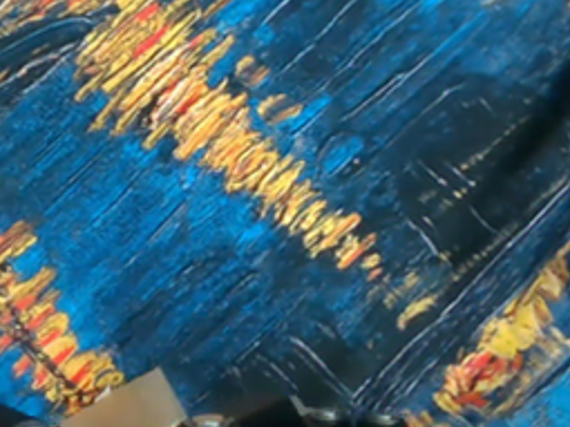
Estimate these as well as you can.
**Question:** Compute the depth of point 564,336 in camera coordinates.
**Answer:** That's 43.5 centimeters.

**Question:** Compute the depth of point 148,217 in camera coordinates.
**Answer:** That's 38.7 centimeters.

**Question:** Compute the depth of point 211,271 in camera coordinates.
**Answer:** That's 39.7 centimeters.

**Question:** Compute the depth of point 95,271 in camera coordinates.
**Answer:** That's 38.6 centimeters.

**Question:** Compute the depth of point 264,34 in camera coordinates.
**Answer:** That's 38.6 centimeters.

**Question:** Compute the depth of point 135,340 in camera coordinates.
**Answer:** That's 39.4 centimeters.

